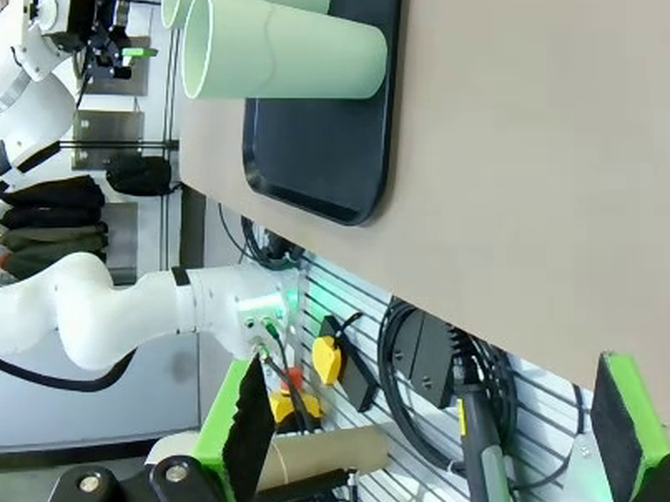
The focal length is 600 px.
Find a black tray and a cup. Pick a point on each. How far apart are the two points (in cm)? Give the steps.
Black tray: at (316, 155), depth ≈ 61.4 cm
Cup: at (245, 47), depth ≈ 41.8 cm
Offset in the image plane ≈ 6.8 cm
Depth offset = 61.4 − 41.8 = 19.6 cm
Distance = √(offset in the image plane² + depth offset²) = √(6.8² + 19.6²) = 20.7 cm
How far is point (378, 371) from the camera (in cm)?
77.0
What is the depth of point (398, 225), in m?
0.50
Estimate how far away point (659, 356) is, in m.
0.30
